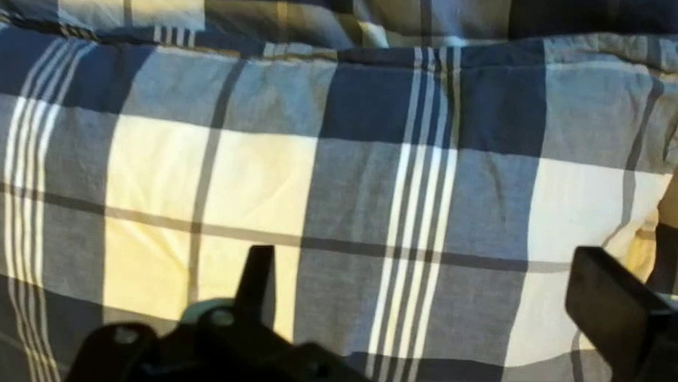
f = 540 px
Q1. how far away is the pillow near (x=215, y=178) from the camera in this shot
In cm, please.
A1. 39.5 cm

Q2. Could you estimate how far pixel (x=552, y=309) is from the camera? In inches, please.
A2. 15.5 in

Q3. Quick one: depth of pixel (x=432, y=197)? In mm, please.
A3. 371 mm

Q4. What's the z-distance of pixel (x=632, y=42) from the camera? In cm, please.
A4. 40.6 cm

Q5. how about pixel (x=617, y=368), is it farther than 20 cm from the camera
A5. no

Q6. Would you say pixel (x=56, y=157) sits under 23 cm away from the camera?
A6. no

